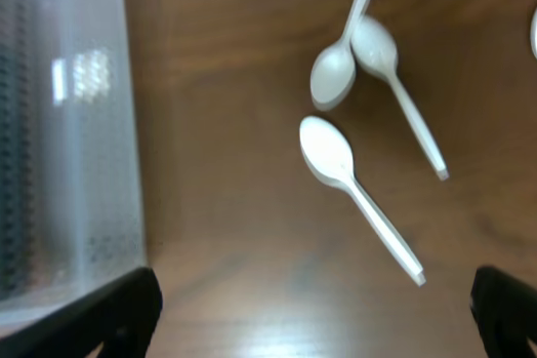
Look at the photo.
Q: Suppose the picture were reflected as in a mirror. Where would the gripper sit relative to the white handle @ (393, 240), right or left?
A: Right
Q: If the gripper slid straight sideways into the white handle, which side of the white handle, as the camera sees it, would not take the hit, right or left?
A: Right
